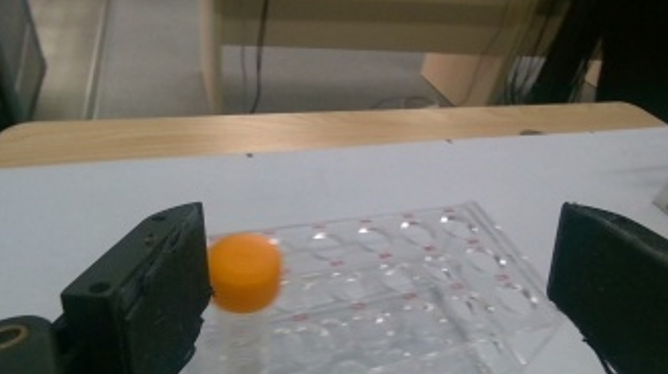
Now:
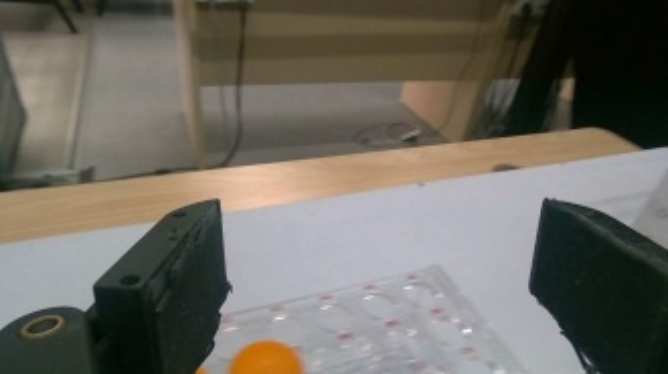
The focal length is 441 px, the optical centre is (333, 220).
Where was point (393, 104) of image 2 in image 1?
[413, 76]
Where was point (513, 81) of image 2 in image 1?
[537, 60]
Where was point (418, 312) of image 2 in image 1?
[453, 241]
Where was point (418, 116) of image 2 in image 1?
[437, 90]
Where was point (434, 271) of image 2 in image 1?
[470, 207]
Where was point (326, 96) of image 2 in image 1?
[346, 64]
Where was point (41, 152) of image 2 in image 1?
[59, 103]
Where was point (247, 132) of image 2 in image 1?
[266, 95]
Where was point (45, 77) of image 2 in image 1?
[64, 29]
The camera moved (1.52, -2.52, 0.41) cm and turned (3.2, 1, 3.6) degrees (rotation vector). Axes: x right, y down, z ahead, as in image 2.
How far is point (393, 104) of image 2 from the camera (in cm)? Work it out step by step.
Match in image 1: (413, 76)
Lens distortion: small
Corrected for the turn = (413, 76) rotated by (-3.2, -1, -3.6) degrees = (396, 99)
Parallax in y = 99 − 104 = -5 px, too small to triangulate
Depth by eye ≈ 239.4 cm
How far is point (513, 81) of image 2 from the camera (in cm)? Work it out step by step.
Match in image 1: (537, 60)
Lens distortion: small
Corrected for the turn = (537, 60) rotated by (-3.2, -1, -3.6) degrees = (515, 77)
Parallax in y = 77 − 81 = -4 px, too small to triangulate
Depth by eye ≈ 182.4 cm
